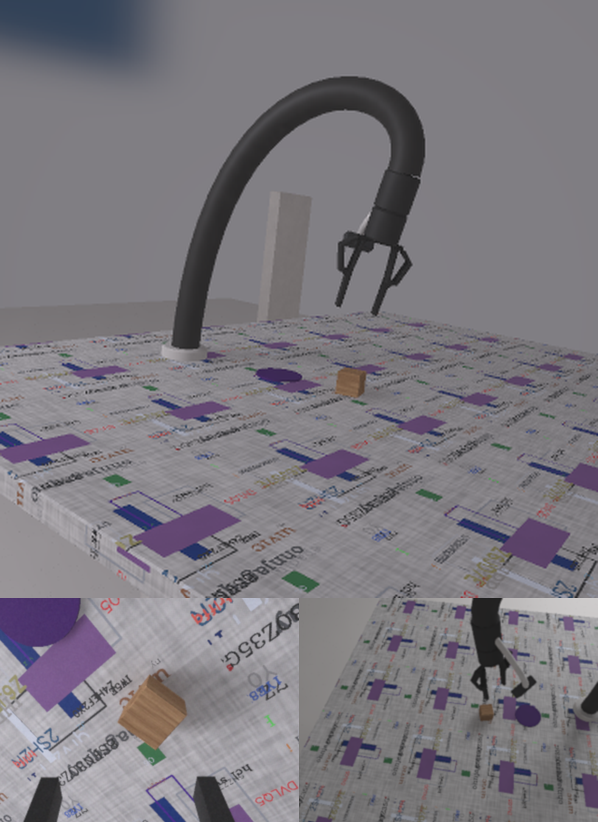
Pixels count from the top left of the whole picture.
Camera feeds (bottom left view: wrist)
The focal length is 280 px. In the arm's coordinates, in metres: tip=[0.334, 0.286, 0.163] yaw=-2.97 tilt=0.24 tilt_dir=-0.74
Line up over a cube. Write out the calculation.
Cube: at (153, 712)
Spot straight below the gripper: (145, 709)
Offset right in the picture ~ 0.007 m
Offset up in the picture ~ -0.003 m
Picture right, in the arm's axes = (cos(yaw), sin(yaw)) = (cos(-2.97), sin(-2.97)) = (-0.985, -0.171)
Picture up, in the arm's axes = (-sin(yaw), cos(yaw)) = (0.171, -0.985)
Move = offset right * picture right + offset up * picture up = 0.007 * (-0.985, -0.171) + (-0.003) * (0.171, -0.985) = (-0.007, 0.002) m
New position = tip + move = (0.334, 0.286) + (-0.007, 0.002) = (0.327, 0.288) m
Length of the move = sqrt((-0.007)**2 + 0.002**2) = 0.007 m
Already lined up (within 0.02 m)? 0.007 < 0.02, so yes
